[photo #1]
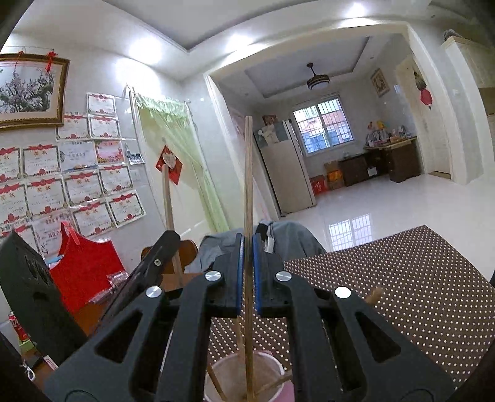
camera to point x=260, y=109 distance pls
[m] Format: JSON {"result_m": 4.31}
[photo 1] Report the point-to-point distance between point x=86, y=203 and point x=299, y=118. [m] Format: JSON {"result_m": 4.44}
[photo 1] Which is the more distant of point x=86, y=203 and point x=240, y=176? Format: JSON {"result": "point x=240, y=176"}
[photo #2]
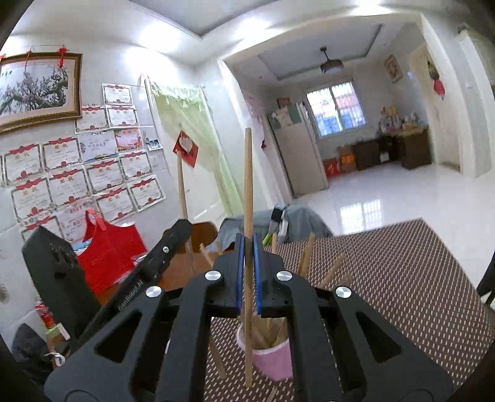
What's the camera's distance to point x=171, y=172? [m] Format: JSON {"result_m": 1.45}
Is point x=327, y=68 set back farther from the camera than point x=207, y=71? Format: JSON {"result": true}
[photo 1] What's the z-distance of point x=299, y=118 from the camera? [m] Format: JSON {"result_m": 4.23}
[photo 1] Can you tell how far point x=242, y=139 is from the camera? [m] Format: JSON {"result_m": 2.62}
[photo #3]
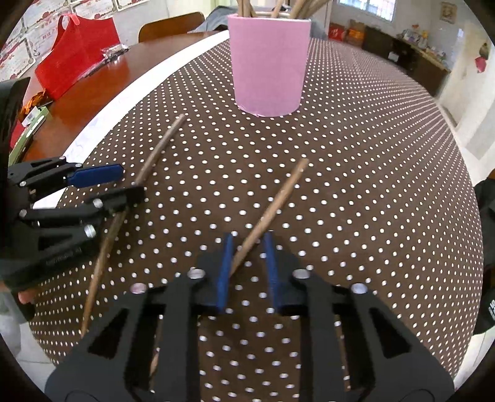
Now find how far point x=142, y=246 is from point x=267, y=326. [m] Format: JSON {"result_m": 0.11}
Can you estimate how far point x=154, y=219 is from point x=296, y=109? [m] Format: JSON {"result_m": 0.19}
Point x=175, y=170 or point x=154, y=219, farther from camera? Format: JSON {"result": "point x=175, y=170"}
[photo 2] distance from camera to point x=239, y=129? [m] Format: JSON {"result_m": 2.16}
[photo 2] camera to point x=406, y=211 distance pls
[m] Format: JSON {"result_m": 1.58}
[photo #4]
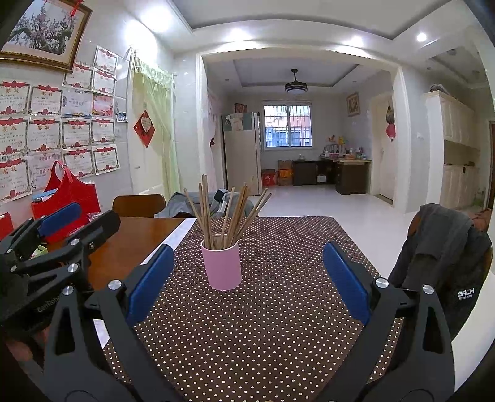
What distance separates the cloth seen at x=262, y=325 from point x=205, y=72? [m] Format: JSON {"result_m": 2.76}
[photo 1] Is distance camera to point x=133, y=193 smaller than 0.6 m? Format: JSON {"result": false}
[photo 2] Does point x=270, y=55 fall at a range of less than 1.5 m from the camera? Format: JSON {"result": false}
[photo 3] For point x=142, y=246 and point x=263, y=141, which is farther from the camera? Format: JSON {"result": "point x=263, y=141"}
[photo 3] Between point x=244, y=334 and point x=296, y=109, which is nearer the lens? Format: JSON {"result": "point x=244, y=334"}
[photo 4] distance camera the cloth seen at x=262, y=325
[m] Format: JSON {"result_m": 0.28}
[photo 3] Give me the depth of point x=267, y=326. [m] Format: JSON {"result_m": 0.11}
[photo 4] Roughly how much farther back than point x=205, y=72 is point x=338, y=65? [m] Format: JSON {"result_m": 0.52}
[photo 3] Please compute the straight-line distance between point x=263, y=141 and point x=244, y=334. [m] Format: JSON {"result_m": 0.17}
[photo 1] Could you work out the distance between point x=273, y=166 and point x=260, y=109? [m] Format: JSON {"result_m": 1.71}
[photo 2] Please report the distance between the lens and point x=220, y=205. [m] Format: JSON {"result_m": 2.16}
